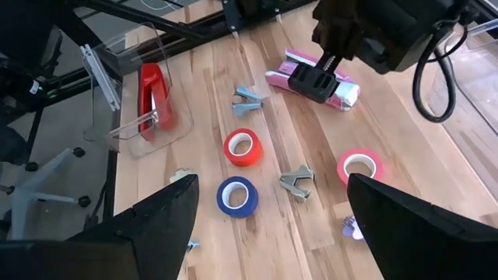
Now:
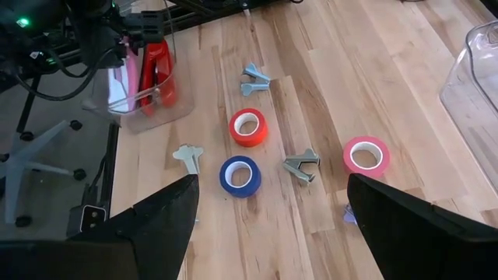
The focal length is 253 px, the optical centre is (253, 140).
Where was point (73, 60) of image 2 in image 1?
[71, 92]
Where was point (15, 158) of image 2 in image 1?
[20, 189]
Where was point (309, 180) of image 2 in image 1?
[305, 196]
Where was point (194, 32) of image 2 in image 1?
[185, 56]
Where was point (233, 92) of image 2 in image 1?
[226, 112]
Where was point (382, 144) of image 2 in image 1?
[375, 155]
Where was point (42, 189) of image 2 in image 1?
[48, 219]
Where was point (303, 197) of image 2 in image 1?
[301, 214]
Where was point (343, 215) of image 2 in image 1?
[342, 229]
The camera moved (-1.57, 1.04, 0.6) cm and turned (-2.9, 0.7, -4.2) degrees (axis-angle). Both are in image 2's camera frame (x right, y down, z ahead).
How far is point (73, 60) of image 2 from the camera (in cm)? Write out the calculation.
Match in image 1: (71, 92)
Lens distortion: small
Corrected for the turn = (71, 92) rotated by (2.9, -0.7, 4.2) degrees = (69, 64)
Parallax in x = 69 - 73 = -4 px, too small to triangulate
Estimated depth ~ 64.1 cm
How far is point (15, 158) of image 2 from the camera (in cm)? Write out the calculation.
Match in image 1: (20, 189)
Lens distortion: small
Corrected for the turn = (20, 189) rotated by (2.9, -0.7, 4.2) degrees = (13, 159)
Parallax in x = 13 - 15 = -2 px, too small to triangulate
Estimated depth ~ 140.4 cm
